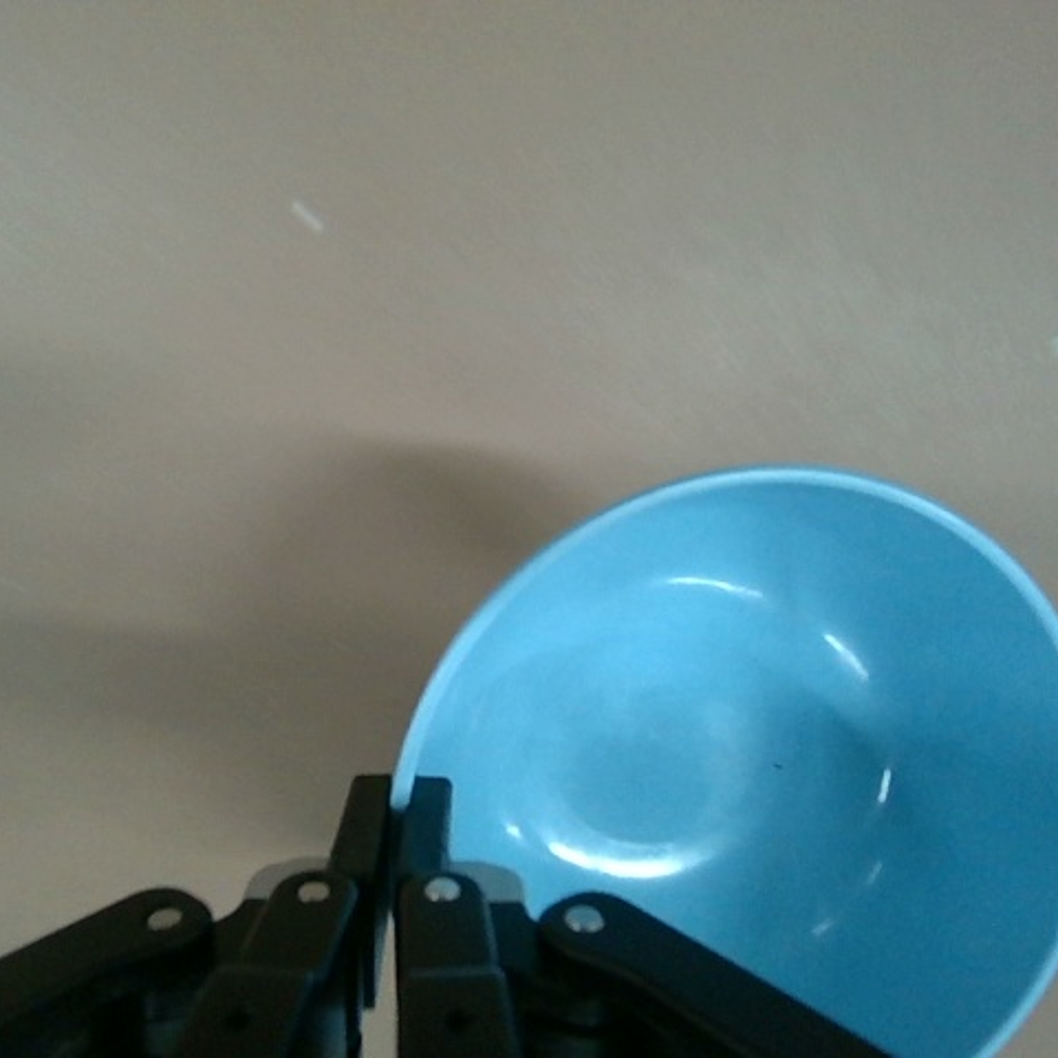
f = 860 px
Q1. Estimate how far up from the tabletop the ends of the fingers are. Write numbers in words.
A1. Ten centimetres.

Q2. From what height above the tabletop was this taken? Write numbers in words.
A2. Twenty-five centimetres.

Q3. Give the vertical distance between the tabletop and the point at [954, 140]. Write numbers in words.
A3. Zero centimetres.

